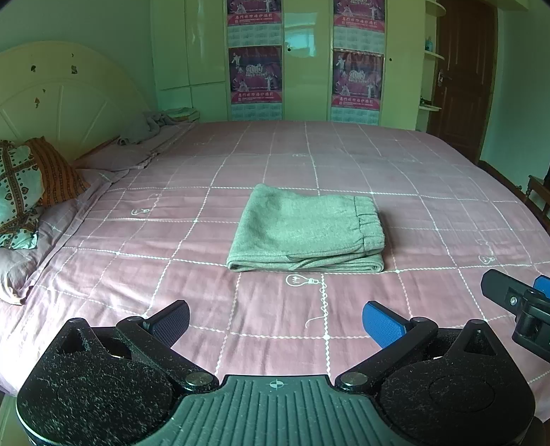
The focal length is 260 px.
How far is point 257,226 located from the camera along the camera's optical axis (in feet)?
1.768

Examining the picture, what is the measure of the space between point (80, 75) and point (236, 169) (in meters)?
1.028

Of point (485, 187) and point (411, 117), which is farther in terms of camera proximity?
point (411, 117)

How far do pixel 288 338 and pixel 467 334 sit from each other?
31.4 centimetres

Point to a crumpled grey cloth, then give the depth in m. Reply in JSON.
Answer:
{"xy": [142, 128], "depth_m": 1.206}

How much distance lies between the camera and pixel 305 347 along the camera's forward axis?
13.30 inches

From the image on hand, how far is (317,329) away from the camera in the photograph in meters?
0.363

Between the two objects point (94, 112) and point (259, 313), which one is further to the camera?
point (94, 112)

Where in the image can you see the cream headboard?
[58,98]

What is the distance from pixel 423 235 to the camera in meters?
0.549

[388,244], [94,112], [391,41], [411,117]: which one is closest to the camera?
[388,244]

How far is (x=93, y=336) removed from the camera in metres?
0.068

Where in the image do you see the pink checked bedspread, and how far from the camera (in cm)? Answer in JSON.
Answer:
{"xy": [400, 172], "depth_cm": 82.7}

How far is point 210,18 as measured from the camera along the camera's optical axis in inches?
56.08

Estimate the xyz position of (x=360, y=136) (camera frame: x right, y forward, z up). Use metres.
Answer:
(0.408, 1.164, 0.420)

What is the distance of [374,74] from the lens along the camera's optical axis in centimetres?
157.6

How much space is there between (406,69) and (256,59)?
1094mm

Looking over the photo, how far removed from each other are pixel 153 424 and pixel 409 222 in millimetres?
663

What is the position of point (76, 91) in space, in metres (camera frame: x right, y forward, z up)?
(-0.971, 0.891, 0.667)

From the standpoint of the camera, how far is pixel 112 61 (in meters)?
1.118
